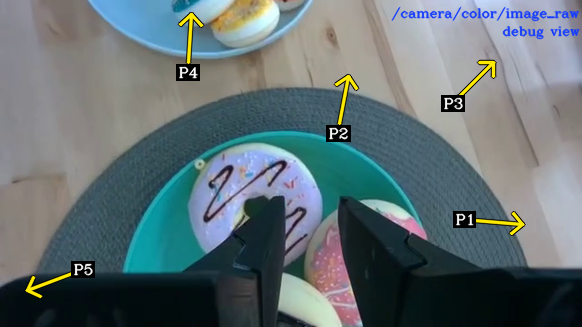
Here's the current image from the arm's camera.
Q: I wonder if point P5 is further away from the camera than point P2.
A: Nope
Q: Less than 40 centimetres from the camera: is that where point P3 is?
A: Yep
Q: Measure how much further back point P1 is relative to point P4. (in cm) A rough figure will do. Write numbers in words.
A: Five centimetres
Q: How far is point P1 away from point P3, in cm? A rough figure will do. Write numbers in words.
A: Fourteen centimetres
